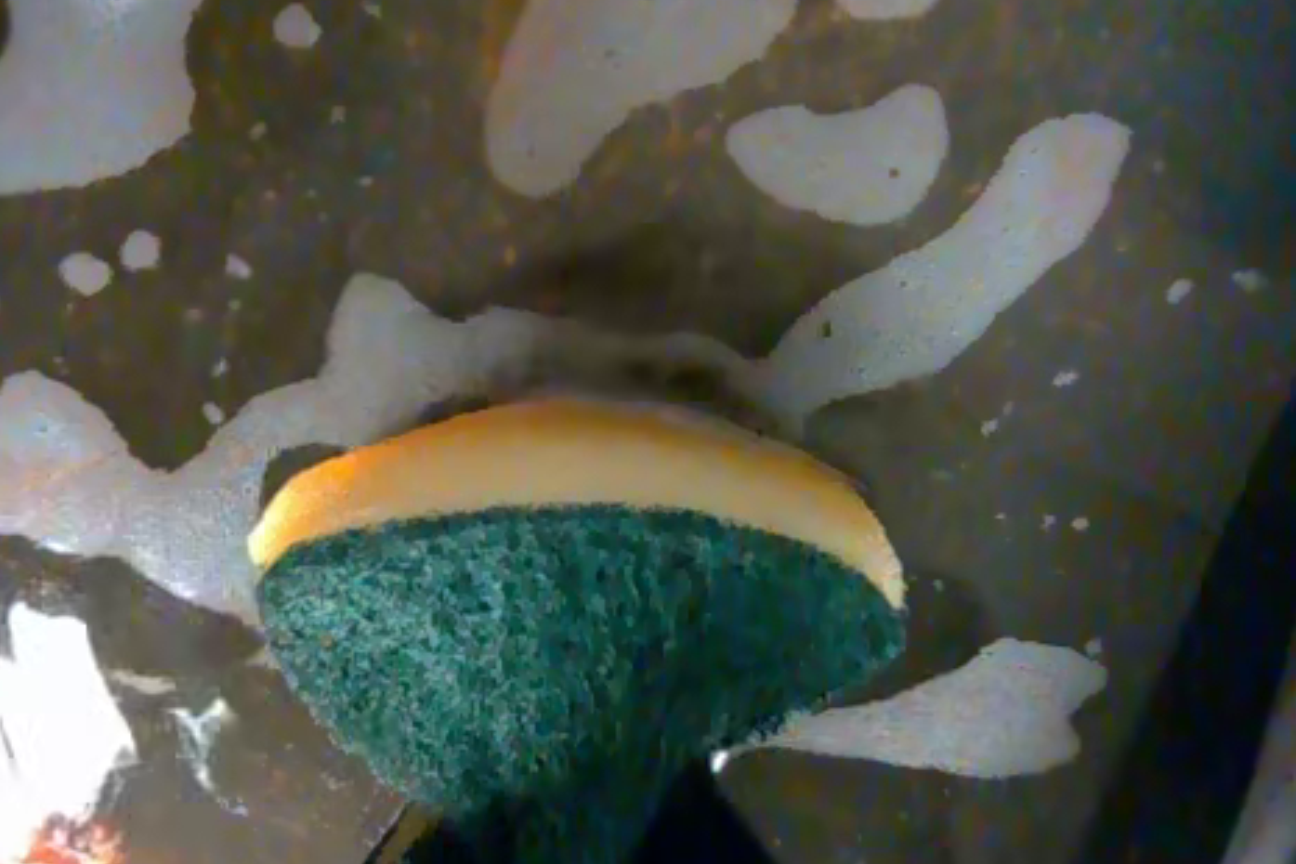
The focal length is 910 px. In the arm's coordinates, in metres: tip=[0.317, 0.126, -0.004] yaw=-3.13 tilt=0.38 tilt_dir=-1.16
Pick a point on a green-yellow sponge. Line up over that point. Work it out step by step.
Green-yellow sponge: at (578, 611)
Where the gripper would land: (573, 778)
Gap right in the picture ≈ 0.003 m
Gap up in the picture ≈ 0.023 m
Picture right, in the arm's axes = (cos(yaw), sin(yaw)) = (cos(-3.13), sin(-3.13)) = (-1.000, -0.012)
Picture up, in the arm's axes = (-sin(yaw), cos(yaw)) = (0.012, -1.000)
Move = gap right · picture right + gap up · picture up = 0.003 · (-1.000, -0.012) + 0.023 · (0.012, -1.000) = (-0.003, -0.023) m
Target = tip + move = (0.317, 0.126) + (-0.003, -0.023) = (0.314, 0.103) m
Length of the move = √((-0.003)² + (-0.023)²) = 0.023 m
Already lined up (within 0.02 m)? 0.023 ≥ 0.02, so no
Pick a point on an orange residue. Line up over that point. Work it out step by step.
Orange residue: at (45, 857)
Where the gripper would land: (573, 778)
Gap right in the picture ≈ -0.064 m
Gap up in the picture ≈ -0.016 m
Picture right, in the arm's axes = (cos(yaw), sin(yaw)) = (cos(-3.13), sin(-3.13)) = (-1.000, -0.012)
Picture up, in the arm's axes = (-sin(yaw), cos(yaw)) = (0.012, -1.000)
Move = gap right · picture right + gap up · picture up = -0.064 · (-1.000, -0.012) + (-0.016) · (0.012, -1.000) = (0.064, 0.017) m
Target = tip + move = (0.317, 0.126) + (0.064, 0.017) = (0.381, 0.143) m
Length of the move = √(0.064² + 0.017²) = 0.066 m
Already lined up (within 0.02 m)? 0.066 ≥ 0.02, so no
